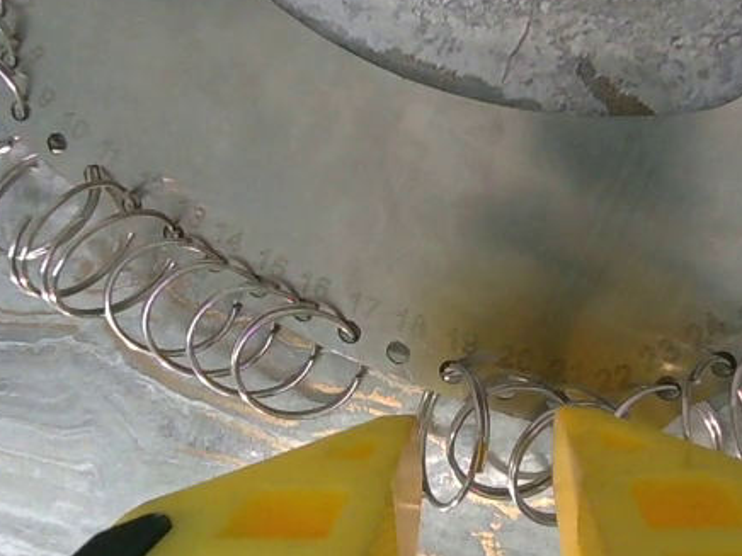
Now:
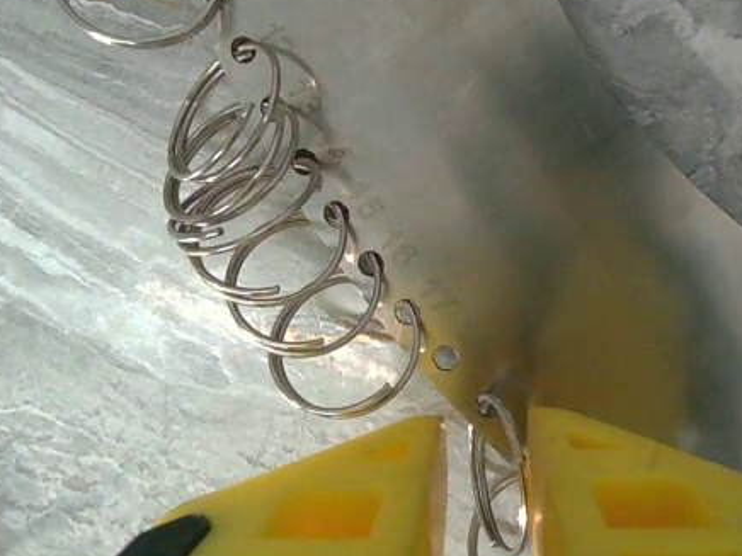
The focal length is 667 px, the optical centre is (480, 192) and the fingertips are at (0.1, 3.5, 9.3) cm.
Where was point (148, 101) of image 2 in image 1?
[39, 402]
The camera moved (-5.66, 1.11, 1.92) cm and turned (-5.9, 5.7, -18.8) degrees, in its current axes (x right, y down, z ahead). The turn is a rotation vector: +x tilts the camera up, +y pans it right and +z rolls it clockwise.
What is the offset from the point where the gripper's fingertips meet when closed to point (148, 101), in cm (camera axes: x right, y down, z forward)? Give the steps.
Same point in image 1: (39, 402)
Lens distortion: small
Without the rotation = (39, 402) rotated by (5.9, -5.7, 18.8) degrees = (-91, 171)
Disparity in x = -91 - 148 = -239 px
Pixels from centre = -91 - 480 = -571 px
Depth = (focal length · move right - pixels from centre · move ahead) / disparity = (667 · (-5.66) - (-571) · 1.92) / (-239) = (-3775.22 - (-1096.32)) / (-239) = -2678.9 / (-239) = 11.2 cm
Right of the camera = (x - centre x) · depth / focal length = (148 - 480) · 11.2 / 667 = -5.6 cm
Down from the camera = (y - centre y) · depth / focal length = (101 - 192) · 11.2 / 667 = -1.5 cm
Offset = (right, down, depth) - fingertips = (-5.6, -1.5, 11.2) - (0.1, 3.5, 9.3) = (-5.7, -5.0, 1.9) cm
Between the fingers? no
